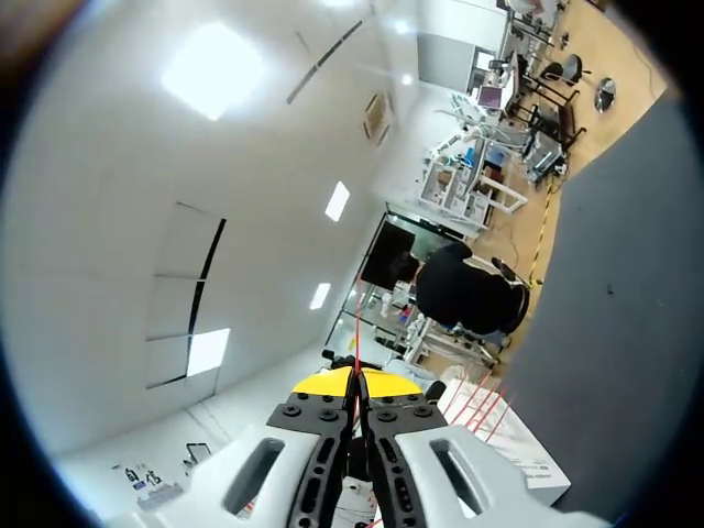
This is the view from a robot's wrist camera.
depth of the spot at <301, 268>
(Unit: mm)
3657 mm.
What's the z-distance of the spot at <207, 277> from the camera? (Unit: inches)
73.0 in.
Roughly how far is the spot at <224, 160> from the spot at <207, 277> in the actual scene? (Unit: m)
1.081 m.
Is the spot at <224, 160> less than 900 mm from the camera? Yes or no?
No.
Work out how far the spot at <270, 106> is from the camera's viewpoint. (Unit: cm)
156.8 cm.
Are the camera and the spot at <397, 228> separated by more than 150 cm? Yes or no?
Yes.
